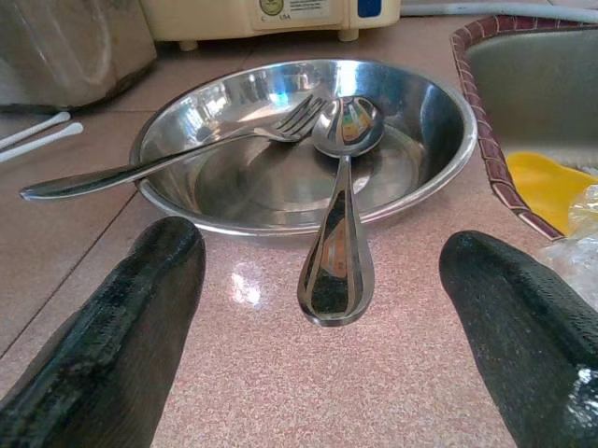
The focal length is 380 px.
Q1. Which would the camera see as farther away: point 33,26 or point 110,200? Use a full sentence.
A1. Ranking point 33,26 and point 110,200 by depth, the farther comes out as point 33,26.

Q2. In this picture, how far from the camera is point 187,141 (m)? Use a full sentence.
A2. From the viewpoint of this photo, point 187,141 is 0.213 metres away.

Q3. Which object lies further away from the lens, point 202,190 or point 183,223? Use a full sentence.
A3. Of point 202,190 and point 183,223, the more remote from the camera is point 202,190.

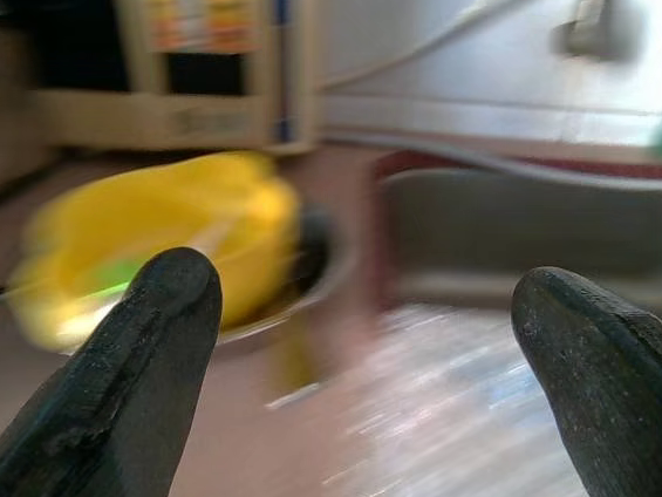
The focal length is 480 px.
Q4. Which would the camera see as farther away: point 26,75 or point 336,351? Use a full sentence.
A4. Ranking point 26,75 and point 336,351 by depth, the farther comes out as point 26,75.

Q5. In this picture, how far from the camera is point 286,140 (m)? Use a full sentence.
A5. From the viewpoint of this photo, point 286,140 is 0.391 metres away.

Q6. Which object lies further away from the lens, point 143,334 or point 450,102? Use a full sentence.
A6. Of point 143,334 and point 450,102, the more remote from the camera is point 450,102.

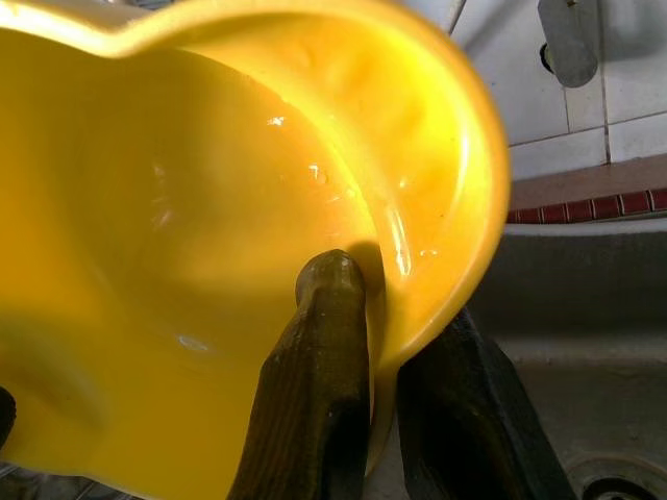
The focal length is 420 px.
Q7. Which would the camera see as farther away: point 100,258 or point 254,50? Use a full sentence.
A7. Ranking point 100,258 and point 254,50 by depth, the farther comes out as point 100,258.

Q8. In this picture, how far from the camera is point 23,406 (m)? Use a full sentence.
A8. From the viewpoint of this photo, point 23,406 is 0.120 metres away.

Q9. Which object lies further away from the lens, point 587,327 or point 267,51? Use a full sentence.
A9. Of point 587,327 and point 267,51, the more remote from the camera is point 587,327.

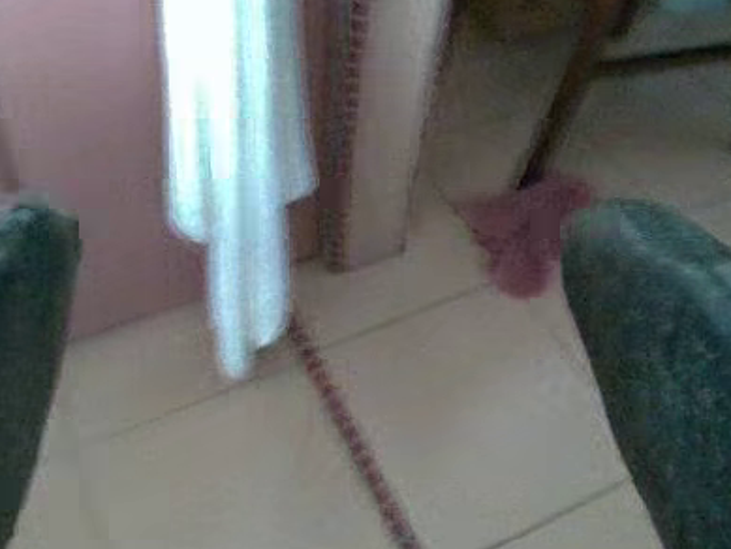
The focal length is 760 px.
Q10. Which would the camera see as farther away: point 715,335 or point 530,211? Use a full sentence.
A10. Ranking point 715,335 and point 530,211 by depth, the farther comes out as point 530,211.

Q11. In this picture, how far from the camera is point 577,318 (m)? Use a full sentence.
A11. From the viewpoint of this photo, point 577,318 is 0.103 metres away.

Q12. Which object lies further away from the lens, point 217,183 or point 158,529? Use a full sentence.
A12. Of point 217,183 and point 158,529, the more remote from the camera is point 158,529.

